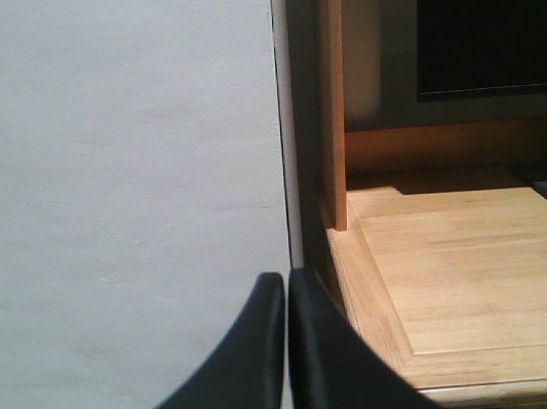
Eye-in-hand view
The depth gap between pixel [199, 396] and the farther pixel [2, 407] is 75 cm.
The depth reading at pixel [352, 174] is 90 cm.
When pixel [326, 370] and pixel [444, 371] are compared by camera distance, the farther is pixel [444, 371].
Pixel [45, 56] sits 63 cm from the camera.
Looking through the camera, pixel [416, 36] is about 70 cm away.
